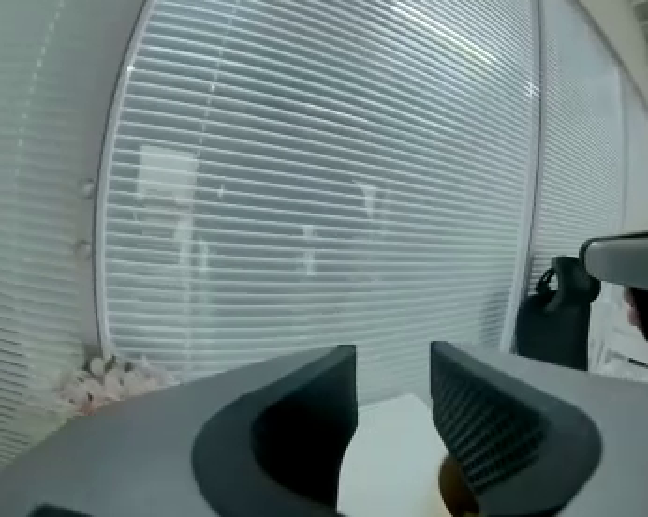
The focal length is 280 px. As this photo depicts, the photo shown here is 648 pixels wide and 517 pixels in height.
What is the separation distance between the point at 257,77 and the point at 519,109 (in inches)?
30.29

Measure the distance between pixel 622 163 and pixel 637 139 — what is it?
510mm

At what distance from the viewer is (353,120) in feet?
1.725

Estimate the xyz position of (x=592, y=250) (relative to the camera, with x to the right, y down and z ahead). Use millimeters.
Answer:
(166, 1, 126)

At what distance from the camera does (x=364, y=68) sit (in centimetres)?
50.6

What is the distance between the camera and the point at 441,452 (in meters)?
0.488

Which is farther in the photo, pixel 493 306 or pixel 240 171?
pixel 493 306

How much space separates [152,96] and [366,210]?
449 millimetres

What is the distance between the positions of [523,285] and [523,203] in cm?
28.0

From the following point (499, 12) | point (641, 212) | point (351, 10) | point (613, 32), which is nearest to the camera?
point (351, 10)

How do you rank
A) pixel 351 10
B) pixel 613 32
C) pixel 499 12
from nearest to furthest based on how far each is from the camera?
pixel 351 10 < pixel 499 12 < pixel 613 32

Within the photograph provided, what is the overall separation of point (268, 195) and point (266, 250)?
3.89 inches

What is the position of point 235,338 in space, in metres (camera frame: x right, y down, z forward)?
(-0.170, 0.151, 0.546)

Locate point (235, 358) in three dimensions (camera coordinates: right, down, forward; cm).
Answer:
(-17.4, 19.3, 55.3)

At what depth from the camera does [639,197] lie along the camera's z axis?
1204mm

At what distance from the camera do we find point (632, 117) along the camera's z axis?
1.018 m

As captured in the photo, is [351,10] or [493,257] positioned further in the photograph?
[493,257]

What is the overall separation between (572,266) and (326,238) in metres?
0.774

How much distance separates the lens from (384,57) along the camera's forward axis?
0.511 metres

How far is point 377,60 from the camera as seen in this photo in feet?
1.673

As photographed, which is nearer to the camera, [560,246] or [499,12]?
[499,12]

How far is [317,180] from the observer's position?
1.748 feet

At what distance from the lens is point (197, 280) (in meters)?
0.506
